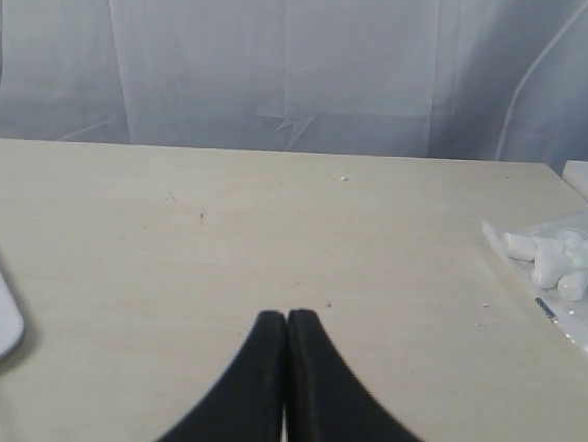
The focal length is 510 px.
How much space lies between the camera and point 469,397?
353 millimetres

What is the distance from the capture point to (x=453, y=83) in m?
0.76

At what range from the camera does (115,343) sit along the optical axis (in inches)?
14.84

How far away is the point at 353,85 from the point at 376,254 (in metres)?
0.36

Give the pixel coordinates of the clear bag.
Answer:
[584,338]

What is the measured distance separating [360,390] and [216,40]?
72.3 cm

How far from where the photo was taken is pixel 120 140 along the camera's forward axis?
2.704 feet

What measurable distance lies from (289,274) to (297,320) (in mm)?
350

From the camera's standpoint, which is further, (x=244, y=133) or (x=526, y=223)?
(x=244, y=133)

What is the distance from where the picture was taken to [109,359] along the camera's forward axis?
1.191 ft

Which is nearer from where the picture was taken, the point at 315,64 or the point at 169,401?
the point at 169,401

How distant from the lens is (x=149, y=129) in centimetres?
81.2

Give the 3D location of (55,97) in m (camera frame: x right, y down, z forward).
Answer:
(-0.366, -0.190, 0.792)

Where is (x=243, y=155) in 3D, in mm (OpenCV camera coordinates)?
(-67, -88, 687)

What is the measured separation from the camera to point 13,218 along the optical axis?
1.690ft

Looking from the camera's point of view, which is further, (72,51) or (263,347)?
(72,51)

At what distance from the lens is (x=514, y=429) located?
0.33 metres

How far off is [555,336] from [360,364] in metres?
0.16
